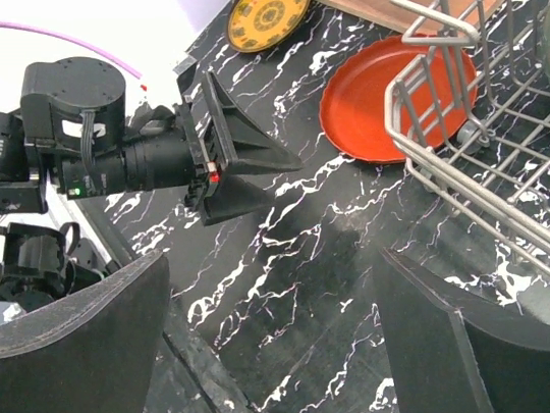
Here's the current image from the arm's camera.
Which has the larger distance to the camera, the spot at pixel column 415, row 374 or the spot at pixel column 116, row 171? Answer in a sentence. Of the spot at pixel column 415, row 374 and the spot at pixel column 116, row 171, the more remote from the camera is the spot at pixel column 116, row 171.
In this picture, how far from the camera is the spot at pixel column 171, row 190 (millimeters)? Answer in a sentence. The distance from the camera to the spot at pixel column 171, row 190 is 611 millimeters.
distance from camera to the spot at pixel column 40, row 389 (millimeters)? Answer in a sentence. Along the camera's viewing axis, the spot at pixel column 40, row 389 is 69 millimeters out.
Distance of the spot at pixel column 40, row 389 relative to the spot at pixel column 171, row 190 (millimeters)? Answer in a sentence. From the spot at pixel column 171, row 190 to the spot at pixel column 40, row 389 it is 555 millimeters.
